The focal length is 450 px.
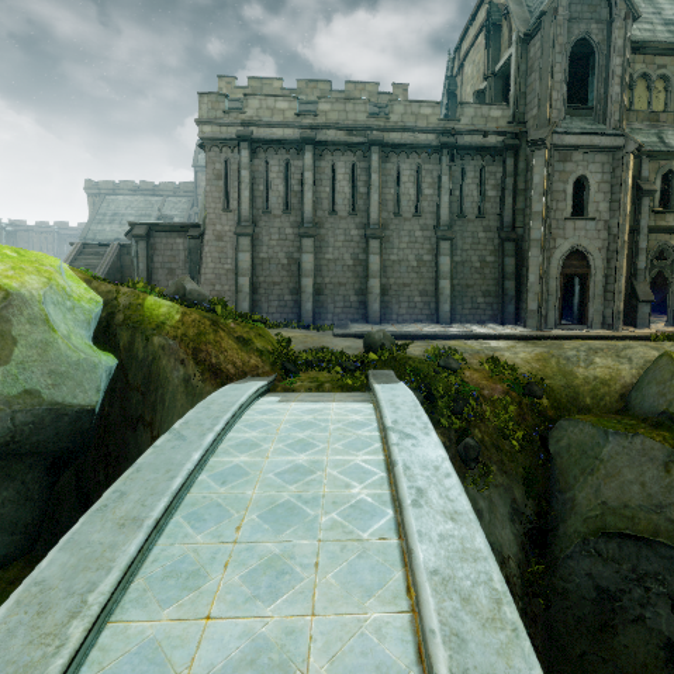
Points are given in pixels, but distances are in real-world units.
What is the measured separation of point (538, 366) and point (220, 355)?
415 inches

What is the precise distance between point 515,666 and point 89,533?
3.74 meters

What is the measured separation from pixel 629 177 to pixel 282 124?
638 inches

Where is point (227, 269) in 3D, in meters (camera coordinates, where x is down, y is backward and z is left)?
(-3.36, -22.25, 5.26)

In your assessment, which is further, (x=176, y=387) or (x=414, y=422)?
(x=176, y=387)

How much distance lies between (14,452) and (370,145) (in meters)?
18.1

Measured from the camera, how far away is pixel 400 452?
592cm

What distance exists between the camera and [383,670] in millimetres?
3463

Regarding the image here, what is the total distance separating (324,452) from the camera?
6763mm

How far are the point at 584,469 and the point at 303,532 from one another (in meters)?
9.63

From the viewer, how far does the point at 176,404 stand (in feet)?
36.5

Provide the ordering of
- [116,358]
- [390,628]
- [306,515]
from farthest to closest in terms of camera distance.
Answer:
[116,358] > [306,515] > [390,628]

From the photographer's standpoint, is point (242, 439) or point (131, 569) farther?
point (242, 439)

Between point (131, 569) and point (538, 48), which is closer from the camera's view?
point (131, 569)

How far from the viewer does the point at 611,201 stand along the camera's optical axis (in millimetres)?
19230

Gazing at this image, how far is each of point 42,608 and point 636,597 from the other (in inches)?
480

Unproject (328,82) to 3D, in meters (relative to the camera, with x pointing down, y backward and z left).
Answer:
(-18.77, -31.88, 0.58)

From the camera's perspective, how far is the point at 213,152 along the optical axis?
2153cm

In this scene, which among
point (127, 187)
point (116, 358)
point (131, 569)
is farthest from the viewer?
point (127, 187)

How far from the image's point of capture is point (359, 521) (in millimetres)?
5100

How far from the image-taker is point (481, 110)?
20597 mm

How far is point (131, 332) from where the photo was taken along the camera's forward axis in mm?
11337

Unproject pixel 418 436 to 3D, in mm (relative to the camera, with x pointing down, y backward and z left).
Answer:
(1389, -6403, -1172)
